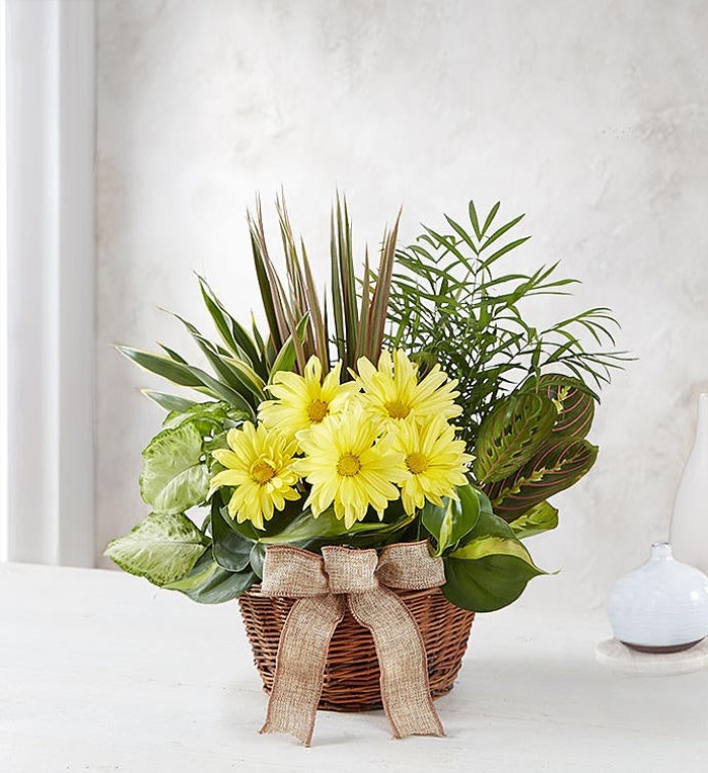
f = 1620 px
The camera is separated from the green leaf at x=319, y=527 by 990mm.
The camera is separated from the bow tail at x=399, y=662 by 1003mm.
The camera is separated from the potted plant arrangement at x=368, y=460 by 970mm.
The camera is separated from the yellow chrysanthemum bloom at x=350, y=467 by 970mm.
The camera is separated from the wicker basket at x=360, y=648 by 1026mm.
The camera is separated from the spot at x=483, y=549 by 1022mm.
